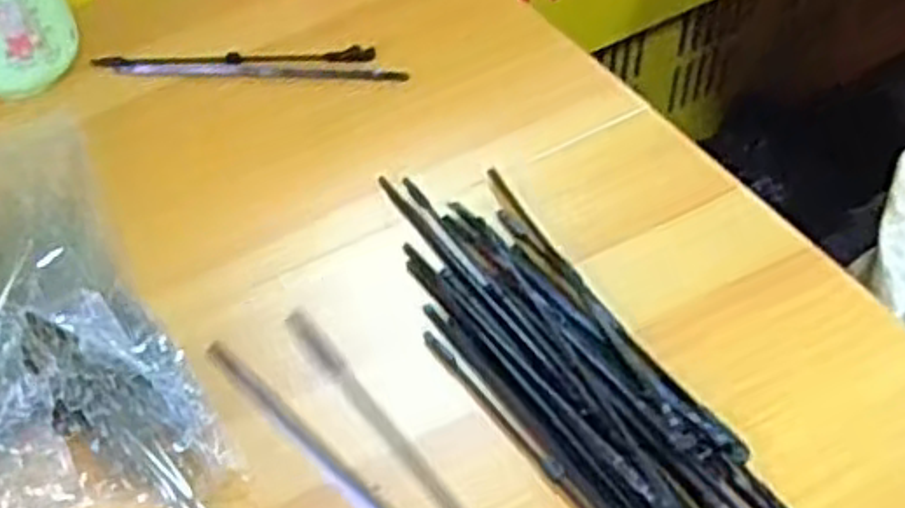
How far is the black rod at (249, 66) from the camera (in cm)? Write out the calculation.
Endpoints: (91, 64), (380, 64)
True size ≈ 17.3 cm
Size in pixels = 380 − 91 = 289 px
Focal length ≈ 990 px
Distance from the camera = focal length × true size ÷ size in pixels = 990 × 17.3 ÷ 289 = 59.3 cm
